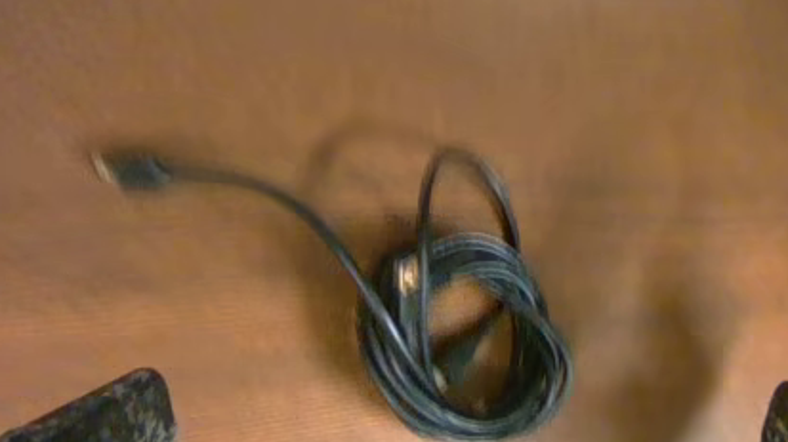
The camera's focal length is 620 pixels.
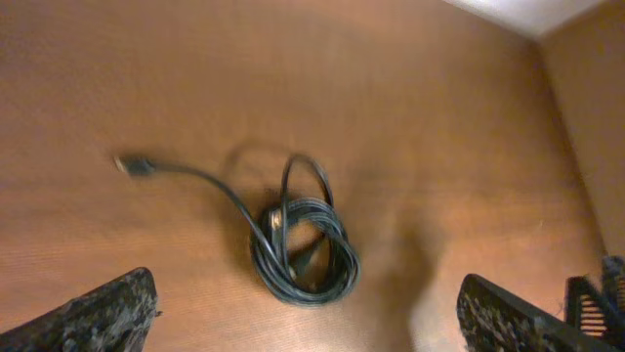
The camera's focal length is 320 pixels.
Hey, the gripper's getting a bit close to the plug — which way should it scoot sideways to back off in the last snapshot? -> right
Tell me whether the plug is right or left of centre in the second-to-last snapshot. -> left
